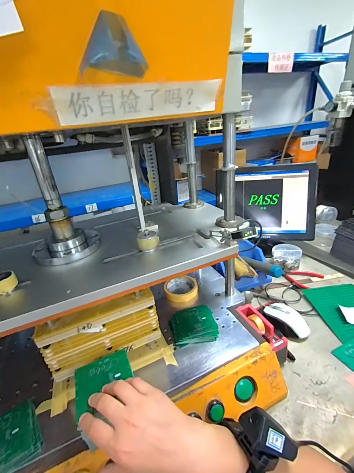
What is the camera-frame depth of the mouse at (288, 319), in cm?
59.1
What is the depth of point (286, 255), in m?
0.809
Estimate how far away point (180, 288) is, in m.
0.625
